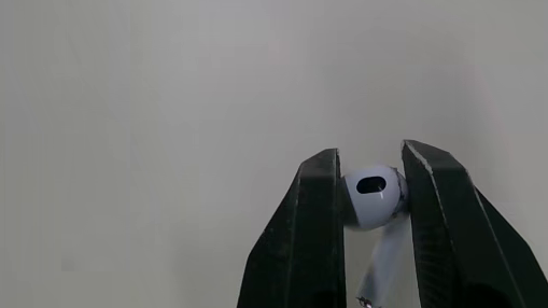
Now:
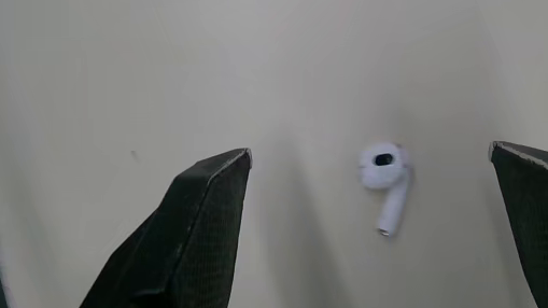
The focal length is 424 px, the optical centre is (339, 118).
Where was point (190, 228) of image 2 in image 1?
on the gripper
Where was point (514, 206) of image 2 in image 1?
on the gripper
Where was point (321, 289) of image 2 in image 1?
out of view
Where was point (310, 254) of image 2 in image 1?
out of view
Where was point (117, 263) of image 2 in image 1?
on the gripper
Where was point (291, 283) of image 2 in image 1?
out of view
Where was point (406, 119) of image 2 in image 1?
hidden
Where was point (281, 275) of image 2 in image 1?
out of view
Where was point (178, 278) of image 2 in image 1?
on the gripper
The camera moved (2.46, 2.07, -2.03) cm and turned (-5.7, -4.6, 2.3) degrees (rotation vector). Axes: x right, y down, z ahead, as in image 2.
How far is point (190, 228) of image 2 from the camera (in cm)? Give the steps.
Same point in image 1: it moves with the camera, so can't triangulate
Estimated depth: about 6.5 cm
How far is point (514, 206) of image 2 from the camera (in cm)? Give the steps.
Same point in image 1: it moves with the camera, so can't triangulate
Estimated depth: about 9.2 cm
